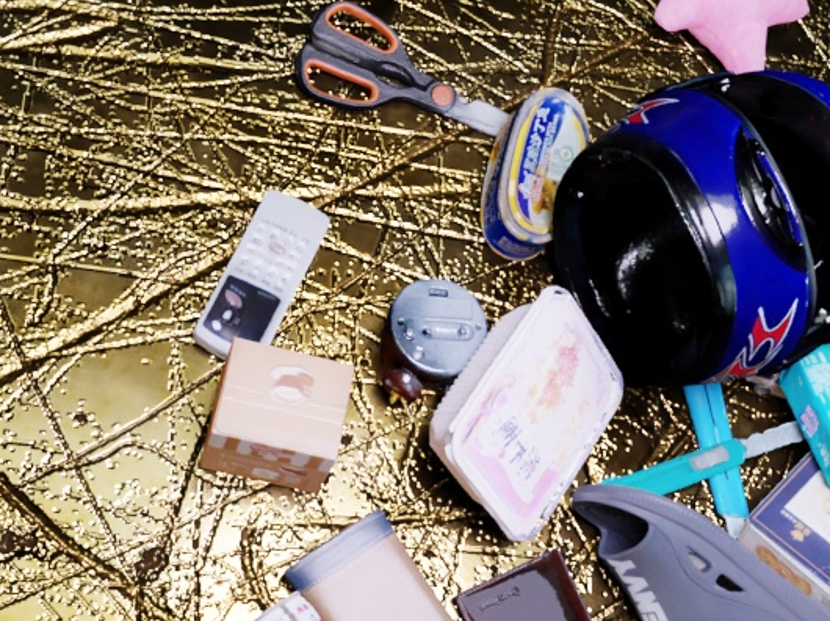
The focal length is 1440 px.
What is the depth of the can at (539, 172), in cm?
123.3
